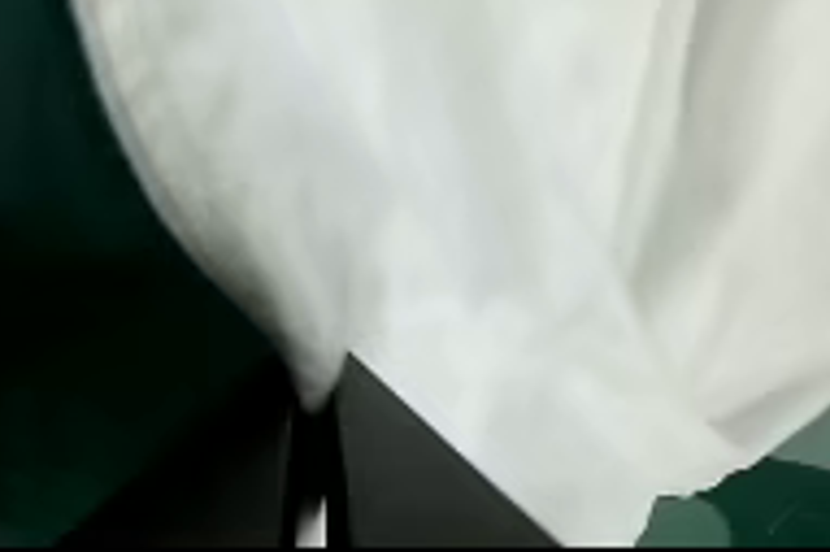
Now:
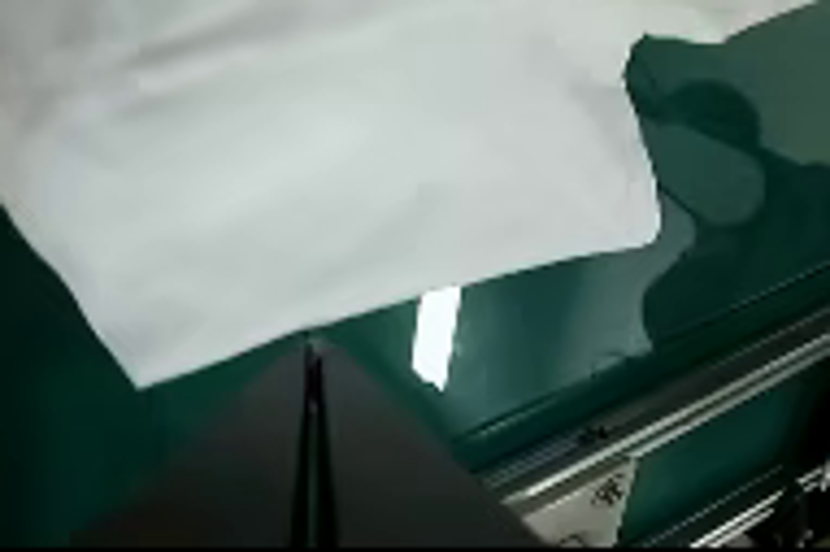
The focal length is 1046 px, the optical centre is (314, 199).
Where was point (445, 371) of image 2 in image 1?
out of view
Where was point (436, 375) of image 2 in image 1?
out of view
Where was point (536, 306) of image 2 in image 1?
out of view
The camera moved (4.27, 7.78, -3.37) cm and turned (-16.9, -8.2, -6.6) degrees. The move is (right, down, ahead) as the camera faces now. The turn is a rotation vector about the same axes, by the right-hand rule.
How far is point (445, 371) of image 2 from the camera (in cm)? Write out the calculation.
Match in image 1: out of view, so can't triangulate
Depth by eye ≈ 41.3 cm
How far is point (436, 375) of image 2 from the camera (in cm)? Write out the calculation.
Match in image 1: out of view, so can't triangulate
Depth by eye ≈ 41.1 cm
